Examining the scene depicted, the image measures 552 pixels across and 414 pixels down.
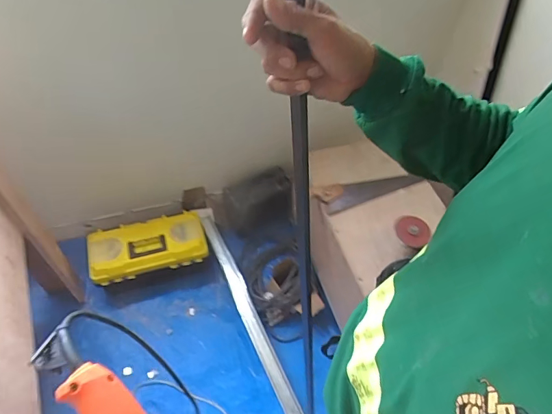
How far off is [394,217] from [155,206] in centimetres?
94.5

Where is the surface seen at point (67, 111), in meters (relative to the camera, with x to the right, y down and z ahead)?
(-0.678, -0.311, 1.334)

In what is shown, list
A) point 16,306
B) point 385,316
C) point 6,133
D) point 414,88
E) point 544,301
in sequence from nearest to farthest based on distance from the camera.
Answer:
point 544,301 < point 385,316 < point 414,88 < point 16,306 < point 6,133

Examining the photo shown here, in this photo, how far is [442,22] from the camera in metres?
1.255

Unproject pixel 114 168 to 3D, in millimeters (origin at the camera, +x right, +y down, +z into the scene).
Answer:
(-617, -145, 1562)

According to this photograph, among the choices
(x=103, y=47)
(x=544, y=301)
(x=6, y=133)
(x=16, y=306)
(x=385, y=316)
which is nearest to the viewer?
(x=544, y=301)

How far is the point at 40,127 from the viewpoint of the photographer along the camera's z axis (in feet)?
4.420

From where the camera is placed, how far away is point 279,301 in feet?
4.658

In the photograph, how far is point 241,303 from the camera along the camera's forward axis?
4.900ft

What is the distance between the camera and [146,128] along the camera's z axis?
1.508 metres

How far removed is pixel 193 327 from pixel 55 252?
0.556 meters

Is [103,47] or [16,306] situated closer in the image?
[16,306]

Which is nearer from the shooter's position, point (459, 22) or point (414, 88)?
point (414, 88)

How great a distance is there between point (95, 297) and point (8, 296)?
55.2cm

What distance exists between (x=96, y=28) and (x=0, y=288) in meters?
0.689

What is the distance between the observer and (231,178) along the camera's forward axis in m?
1.775

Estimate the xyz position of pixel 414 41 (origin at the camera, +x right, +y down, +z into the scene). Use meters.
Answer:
(0.431, -0.514, 1.275)

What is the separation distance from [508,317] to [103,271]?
4.442ft

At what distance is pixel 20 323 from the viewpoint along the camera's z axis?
91.3 centimetres

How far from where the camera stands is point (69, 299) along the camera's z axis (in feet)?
4.824

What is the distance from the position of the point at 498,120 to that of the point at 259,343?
1.108 metres

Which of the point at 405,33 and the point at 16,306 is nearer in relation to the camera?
the point at 16,306

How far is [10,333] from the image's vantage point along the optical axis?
0.858 meters
